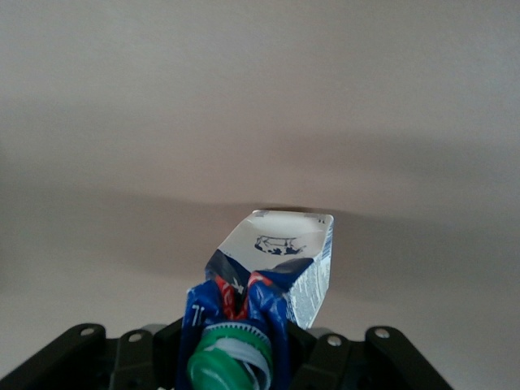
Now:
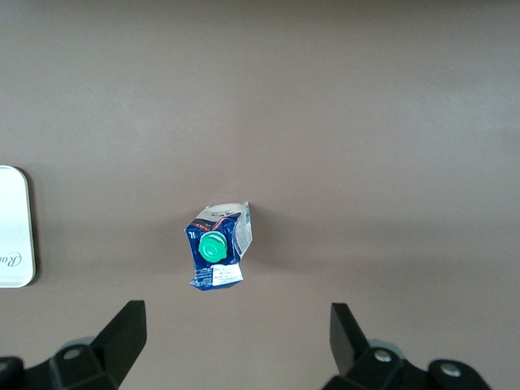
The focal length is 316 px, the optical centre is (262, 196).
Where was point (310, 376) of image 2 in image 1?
out of view
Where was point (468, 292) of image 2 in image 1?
out of view
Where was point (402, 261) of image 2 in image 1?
out of view
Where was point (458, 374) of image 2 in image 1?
on the gripper
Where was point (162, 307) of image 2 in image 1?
hidden
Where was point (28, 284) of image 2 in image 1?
out of view
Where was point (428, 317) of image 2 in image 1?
out of view
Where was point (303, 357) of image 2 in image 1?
out of view
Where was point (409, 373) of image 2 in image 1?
on the gripper
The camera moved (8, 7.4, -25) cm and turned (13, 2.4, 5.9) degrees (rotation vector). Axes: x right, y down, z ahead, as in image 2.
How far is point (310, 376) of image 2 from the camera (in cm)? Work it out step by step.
In image 1: out of view, so can't triangulate
Estimated depth ≈ 58.6 cm
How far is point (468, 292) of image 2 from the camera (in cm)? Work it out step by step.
In image 1: out of view, so can't triangulate
Estimated depth ≈ 56.1 cm
